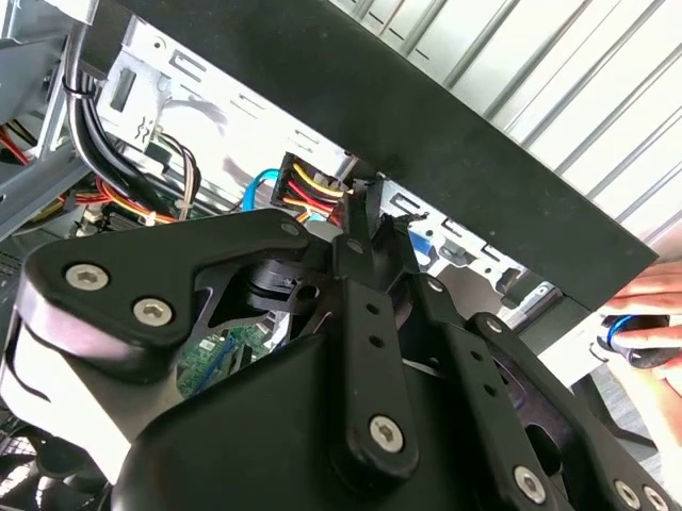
Query: Find the real distance, not the image one, between pixel <553, 454> and the case wall at pixel <426, 117>. (Unit: cm) Answer in a sentence.
Result: The actual distance between pixel <553, 454> and the case wall at pixel <426, 117> is close to 10.6 cm.
Query: How far is the case wall at pixel <426, 117> from where the picture was taken in cm? Answer in a sentence.
Result: The case wall at pixel <426, 117> has a depth from the camera of 14.4 cm.
Query: How far is pixel <665, 160> from pixel <356, 167> in cm? Tell me briefly.
Result: Between pixel <665, 160> and pixel <356, 167>, the distance is 31.3 cm.
Query: hey which is further back, pixel <438, 172> or pixel <619, 452>
Tell me briefly.
Result: For pixel <438, 172> versus pixel <619, 452>, the deeper object is pixel <438, 172>.
